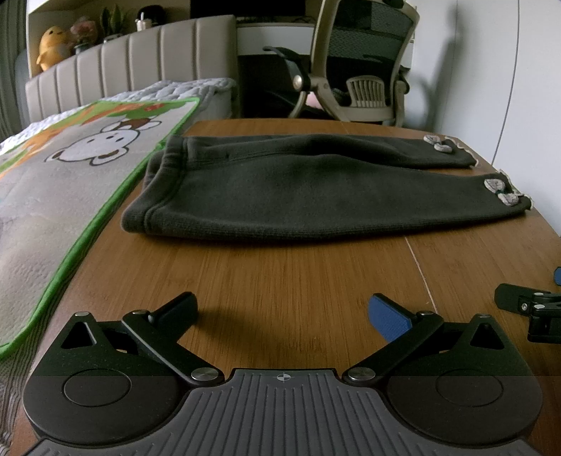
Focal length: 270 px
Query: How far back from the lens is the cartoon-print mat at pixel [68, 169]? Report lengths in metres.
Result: Approximately 0.304 metres
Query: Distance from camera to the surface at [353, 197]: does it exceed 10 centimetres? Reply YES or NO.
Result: YES
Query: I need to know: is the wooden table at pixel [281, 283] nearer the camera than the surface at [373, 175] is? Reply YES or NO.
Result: YES
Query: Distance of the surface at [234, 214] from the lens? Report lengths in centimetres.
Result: Approximately 21.6 centimetres
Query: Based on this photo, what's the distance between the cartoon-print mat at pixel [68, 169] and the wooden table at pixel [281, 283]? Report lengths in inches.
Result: Approximately 14.7 inches
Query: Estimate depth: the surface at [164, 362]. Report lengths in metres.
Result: Approximately 0.064 metres
